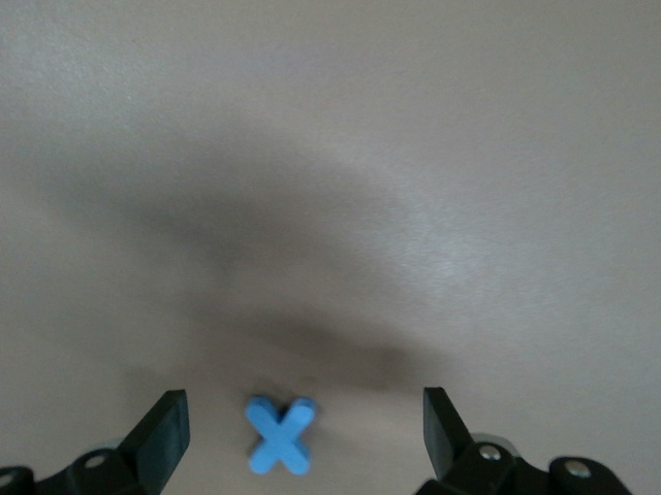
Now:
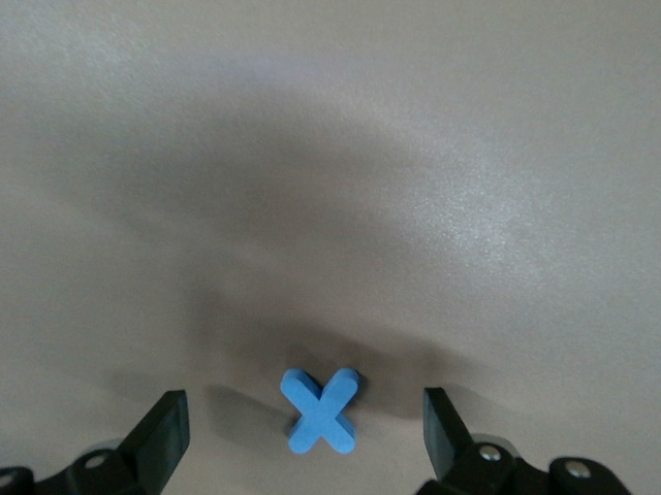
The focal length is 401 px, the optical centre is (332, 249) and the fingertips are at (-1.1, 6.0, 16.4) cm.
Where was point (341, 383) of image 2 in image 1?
[299, 411]
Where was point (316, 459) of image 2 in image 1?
[273, 479]
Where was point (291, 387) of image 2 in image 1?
[255, 412]
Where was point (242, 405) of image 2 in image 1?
[210, 427]
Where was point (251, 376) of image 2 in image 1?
[220, 400]
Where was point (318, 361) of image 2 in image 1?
[280, 389]
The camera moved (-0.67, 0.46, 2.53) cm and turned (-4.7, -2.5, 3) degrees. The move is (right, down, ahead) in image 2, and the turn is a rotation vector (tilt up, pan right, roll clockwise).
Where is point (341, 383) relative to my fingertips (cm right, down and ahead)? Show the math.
Match in image 1: (299, 411)
Lens distortion: small, but the point shifts too little to triangulate reliably
Depth: about 14.4 cm
Right of the camera = (x - centre x) * depth / focal length = (341 - 332) * 14.4 / 401 = 0.3 cm
Down from the camera = (y - centre y) * depth / focal length = (383 - 249) * 14.4 / 401 = 4.8 cm
Offset = (right, down, depth) - fingertips = (0.3, 4.8, 14.4) - (-1.1, 6.0, 16.4) = (1.4, -1.2, -2.0) cm
If I closed now, would that point be between the fingertips? maybe
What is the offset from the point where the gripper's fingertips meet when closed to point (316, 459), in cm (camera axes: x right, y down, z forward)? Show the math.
Match in image 1: (273, 479)
Lens distortion: small, but the point shifts too little to triangulate reliably
Depth: about 15.5 cm
Right of the camera = (x - centre x) * depth / focal length = (316 - 332) * 15.5 / 401 = -0.6 cm
Down from the camera = (y - centre y) * depth / focal length = (459 - 249) * 15.5 / 401 = 8.1 cm
Offset = (right, down, depth) - fingertips = (-0.6, 8.1, 15.5) - (-1.1, 6.0, 16.4) = (0.5, 2.1, -0.9) cm
If I closed now, would that point be between the fingertips? no
